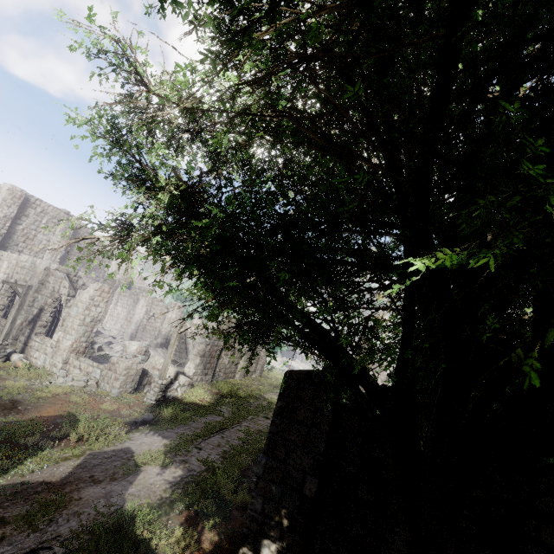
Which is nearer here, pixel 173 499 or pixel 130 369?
pixel 173 499

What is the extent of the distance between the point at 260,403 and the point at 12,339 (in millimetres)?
17329

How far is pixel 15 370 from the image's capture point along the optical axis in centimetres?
1554

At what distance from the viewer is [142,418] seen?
12477 mm

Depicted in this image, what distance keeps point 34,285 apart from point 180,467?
58.7ft

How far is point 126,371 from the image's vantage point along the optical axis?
15156 mm

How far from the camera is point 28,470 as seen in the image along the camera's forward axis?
769cm

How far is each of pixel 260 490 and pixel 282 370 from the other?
218 ft

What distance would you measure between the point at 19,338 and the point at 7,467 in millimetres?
15065

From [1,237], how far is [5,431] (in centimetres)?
2365

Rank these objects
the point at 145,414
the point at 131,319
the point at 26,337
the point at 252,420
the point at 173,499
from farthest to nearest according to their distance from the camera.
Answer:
the point at 131,319, the point at 26,337, the point at 252,420, the point at 145,414, the point at 173,499

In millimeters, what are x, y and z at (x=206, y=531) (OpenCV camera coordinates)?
(-1863, 6711, 7316)

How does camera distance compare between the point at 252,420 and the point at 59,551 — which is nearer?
the point at 59,551

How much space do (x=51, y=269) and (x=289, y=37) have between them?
23.5 m

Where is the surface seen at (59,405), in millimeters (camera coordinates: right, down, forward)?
(-9487, 5601, 12070)

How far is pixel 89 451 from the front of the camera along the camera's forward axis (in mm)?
9148

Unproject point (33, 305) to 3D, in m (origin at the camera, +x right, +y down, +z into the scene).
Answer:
(-16.96, 2.02, 19.28)

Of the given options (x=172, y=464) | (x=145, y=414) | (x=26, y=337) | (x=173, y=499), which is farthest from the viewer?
(x=26, y=337)

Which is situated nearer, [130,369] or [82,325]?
[130,369]

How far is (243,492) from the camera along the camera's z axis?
9.02 meters

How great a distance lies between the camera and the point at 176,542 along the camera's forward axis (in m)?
6.68

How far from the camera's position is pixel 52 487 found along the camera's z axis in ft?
23.9

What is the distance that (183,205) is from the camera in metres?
3.31
